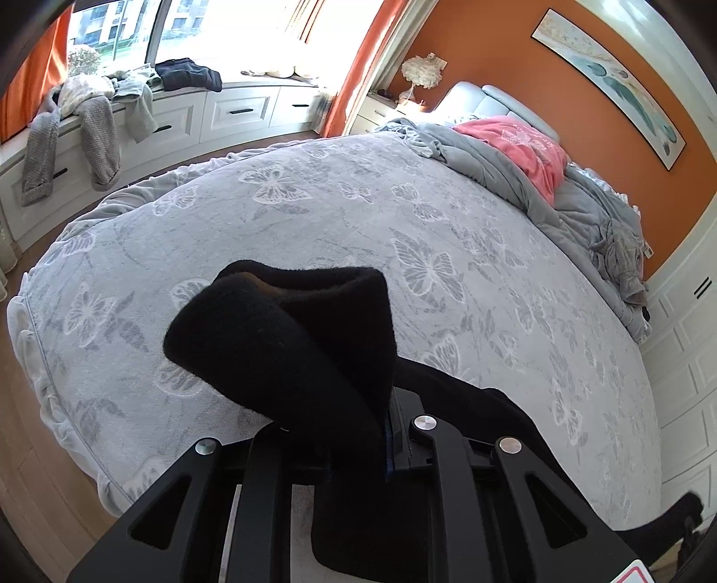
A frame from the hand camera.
Q1. Between the spot at (174, 129) and the spot at (334, 126), how much farther out is the latter (cm)?
A1. 74.3 cm

Q2. Which is further off, the spot at (567, 385) or the spot at (444, 68)?
A2. the spot at (444, 68)

Q3. Say which is more distant from the camera: the spot at (202, 145) or the spot at (529, 333).
A3. the spot at (202, 145)

Q4. Compute the norm of the vector from the spot at (174, 129) to the spot at (444, 68). Give it in cm.
A4. 182.0 cm

Q5. At what distance from the camera does the spot at (546, 370) appear (cm)?
A5. 38.4 cm

Q6. Compute the norm of the vector from the spot at (334, 126) to the spot at (529, 333). Give it in cm.
A6. 169.5 cm

